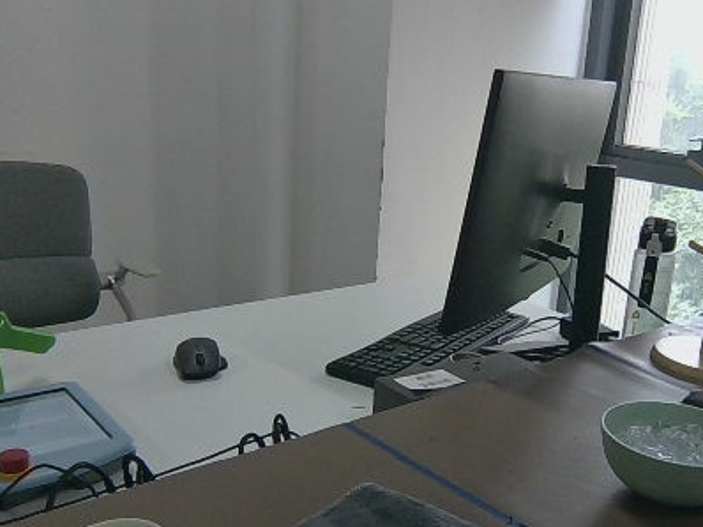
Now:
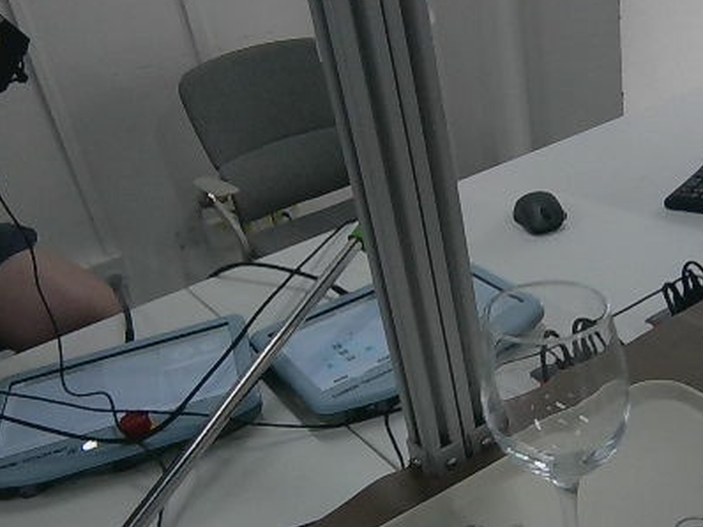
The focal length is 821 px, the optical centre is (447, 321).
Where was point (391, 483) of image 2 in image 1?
out of view
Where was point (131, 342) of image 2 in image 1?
out of view
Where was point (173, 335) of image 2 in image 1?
out of view
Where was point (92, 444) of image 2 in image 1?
out of view
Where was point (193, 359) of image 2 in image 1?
out of view
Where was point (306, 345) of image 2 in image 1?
out of view
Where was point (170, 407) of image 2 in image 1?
out of view
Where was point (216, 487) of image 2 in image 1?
out of view
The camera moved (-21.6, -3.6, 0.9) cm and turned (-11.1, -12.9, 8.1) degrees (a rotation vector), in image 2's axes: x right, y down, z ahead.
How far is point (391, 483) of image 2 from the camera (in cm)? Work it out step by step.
Same point in image 1: out of view, so can't triangulate
Depth ≈ 63.5 cm
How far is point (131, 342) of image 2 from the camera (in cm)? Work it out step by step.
Same point in image 1: out of view, so can't triangulate
Depth ≈ 102.5 cm
